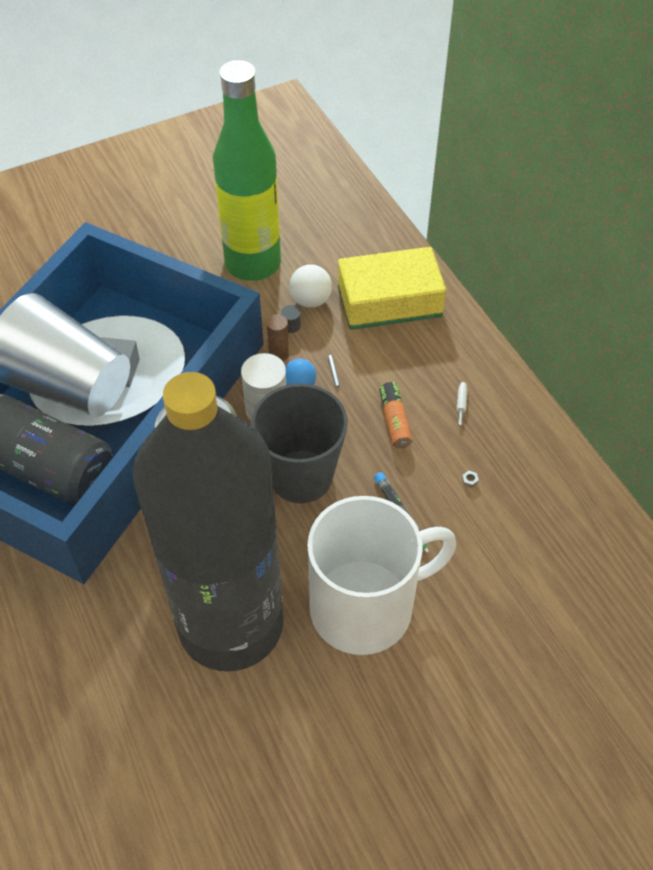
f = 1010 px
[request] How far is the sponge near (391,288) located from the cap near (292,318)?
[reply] Roughly 10.1 cm in a straight line.
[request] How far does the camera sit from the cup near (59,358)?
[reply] Its depth is about 86.4 cm.
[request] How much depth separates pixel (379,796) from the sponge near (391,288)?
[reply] Estimated 24.0 cm.
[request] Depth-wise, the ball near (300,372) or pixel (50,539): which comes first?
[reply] Pixel (50,539) is nearer.
